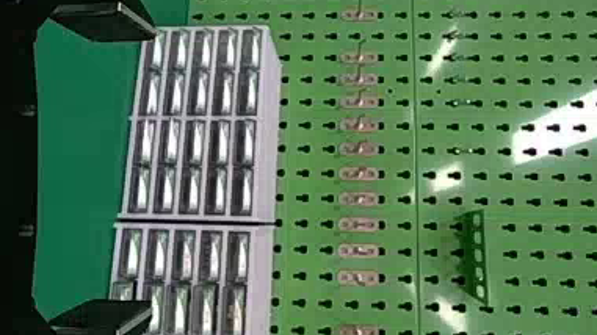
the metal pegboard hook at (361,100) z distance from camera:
69.5 cm.
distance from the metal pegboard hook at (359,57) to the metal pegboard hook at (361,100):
9.7 cm.
